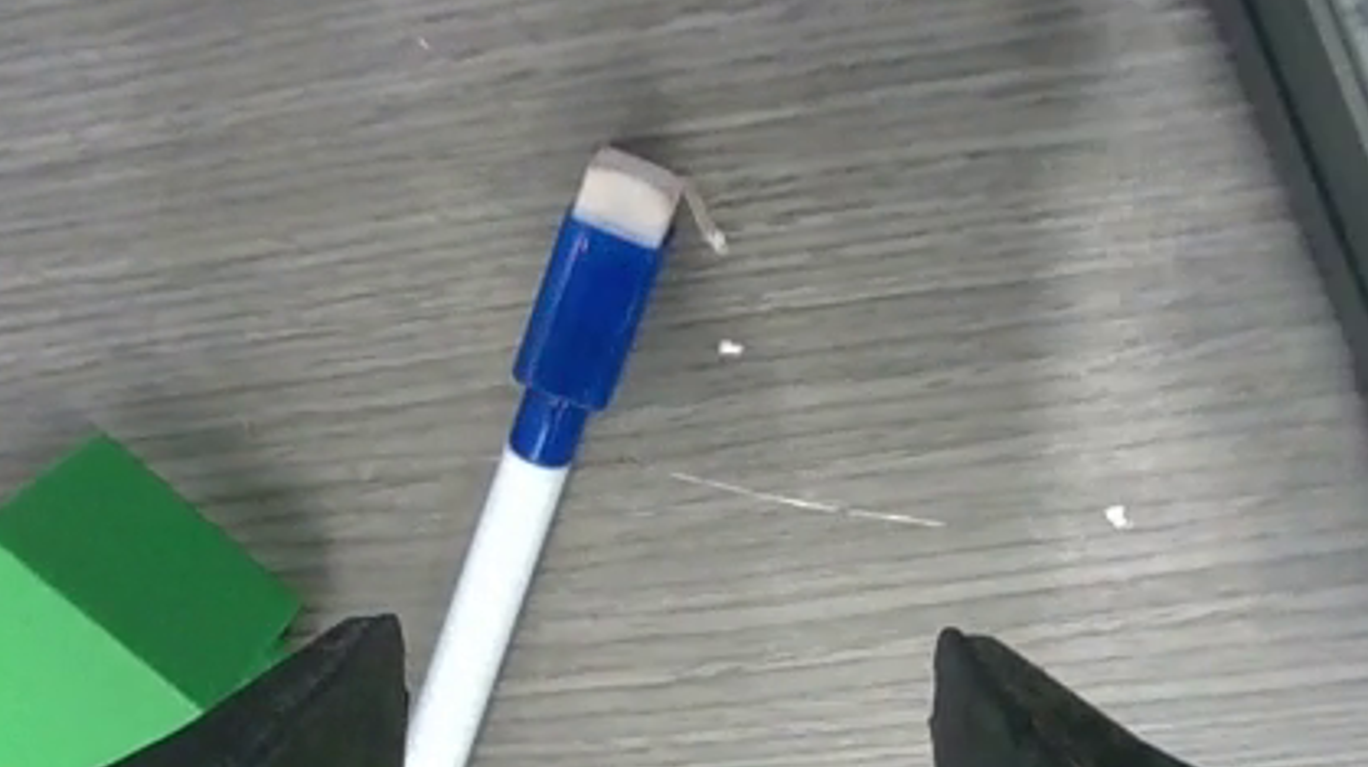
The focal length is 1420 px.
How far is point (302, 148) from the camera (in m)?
0.183
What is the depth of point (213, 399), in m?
0.199
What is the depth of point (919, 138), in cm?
17.3
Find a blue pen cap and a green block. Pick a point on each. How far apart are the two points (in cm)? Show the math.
Blue pen cap: at (615, 223), depth ≈ 17.0 cm
Green block: at (96, 615), depth ≈ 17.9 cm
Offset in the image plane ≈ 8.2 cm
Depth offset = 17.9 − 17.0 = 0.9 cm
Total distance = √(offset in the image plane² + depth offset²) = √(8.2² + 0.9²) = 8.2 cm
